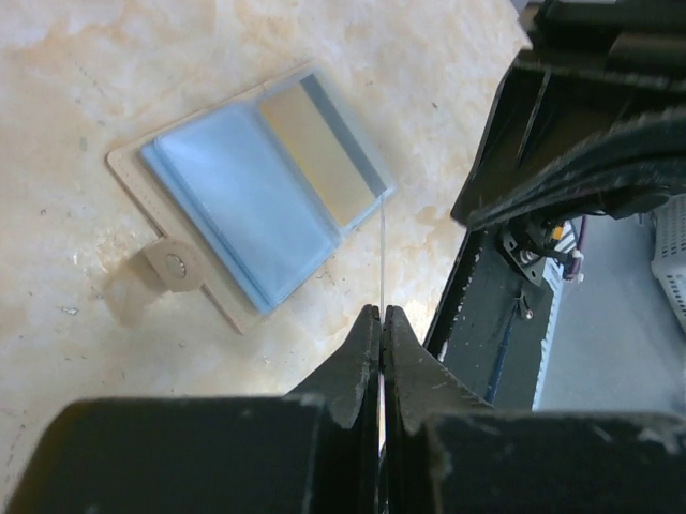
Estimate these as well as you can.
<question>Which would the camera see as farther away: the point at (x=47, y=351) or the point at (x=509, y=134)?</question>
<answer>My answer is the point at (x=509, y=134).</answer>
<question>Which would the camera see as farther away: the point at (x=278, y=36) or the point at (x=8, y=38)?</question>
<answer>My answer is the point at (x=278, y=36).</answer>
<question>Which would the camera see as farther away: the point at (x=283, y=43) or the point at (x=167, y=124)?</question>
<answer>My answer is the point at (x=283, y=43).</answer>
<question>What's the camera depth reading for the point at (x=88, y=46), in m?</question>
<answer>Maybe 0.216 m.</answer>
